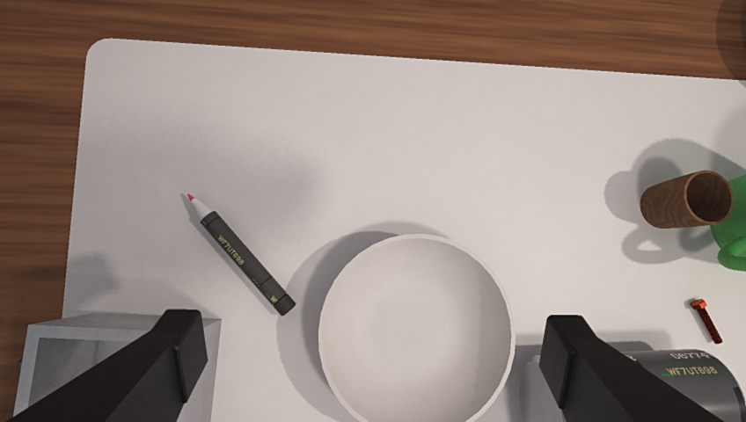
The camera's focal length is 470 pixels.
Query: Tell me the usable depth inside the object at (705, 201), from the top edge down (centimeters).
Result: 4.2
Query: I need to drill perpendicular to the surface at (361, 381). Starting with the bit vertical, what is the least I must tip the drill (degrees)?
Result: 42
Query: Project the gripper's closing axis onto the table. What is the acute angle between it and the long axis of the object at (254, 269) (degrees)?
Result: 47
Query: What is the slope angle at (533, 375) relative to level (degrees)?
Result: 90
